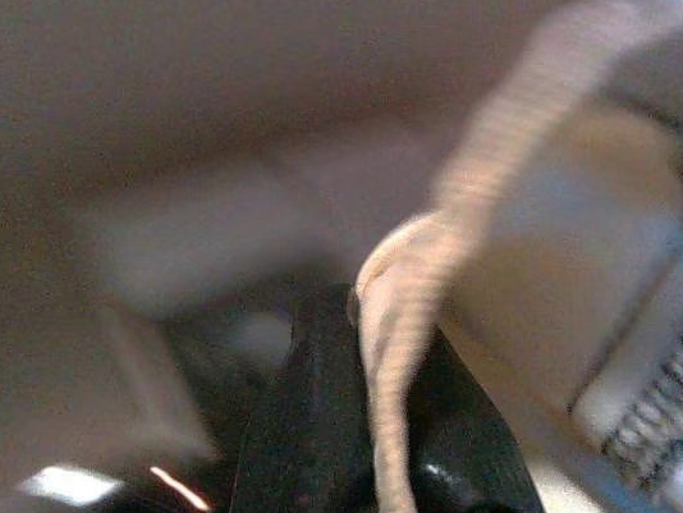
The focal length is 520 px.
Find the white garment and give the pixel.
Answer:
(402, 365)

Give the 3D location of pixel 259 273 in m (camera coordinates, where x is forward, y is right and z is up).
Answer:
(0.809, -0.128, -0.026)

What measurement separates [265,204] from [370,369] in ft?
2.55

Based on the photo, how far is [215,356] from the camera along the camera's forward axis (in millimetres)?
787

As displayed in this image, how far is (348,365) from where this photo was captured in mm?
67

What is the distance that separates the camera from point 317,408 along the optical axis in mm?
61

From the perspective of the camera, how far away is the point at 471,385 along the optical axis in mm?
67

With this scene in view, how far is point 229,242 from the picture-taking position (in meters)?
0.81

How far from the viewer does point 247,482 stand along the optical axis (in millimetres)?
60

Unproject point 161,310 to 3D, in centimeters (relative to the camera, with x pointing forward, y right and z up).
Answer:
(79.7, -27.6, -8.3)

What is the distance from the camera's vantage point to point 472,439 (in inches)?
2.43

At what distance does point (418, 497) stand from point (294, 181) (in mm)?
796

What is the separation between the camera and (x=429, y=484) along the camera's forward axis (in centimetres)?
5.8
